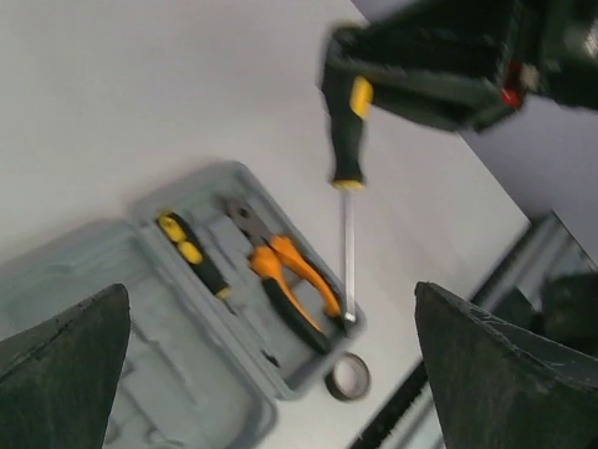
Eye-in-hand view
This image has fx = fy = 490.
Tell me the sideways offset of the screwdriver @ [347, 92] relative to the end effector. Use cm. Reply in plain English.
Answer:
Looks like 3.7 cm right.
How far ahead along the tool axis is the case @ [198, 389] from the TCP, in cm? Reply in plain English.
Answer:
Something like 6.2 cm.
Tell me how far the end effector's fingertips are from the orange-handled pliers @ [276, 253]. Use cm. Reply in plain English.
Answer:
Distance is 28.8 cm.
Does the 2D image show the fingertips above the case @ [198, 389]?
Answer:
Yes.
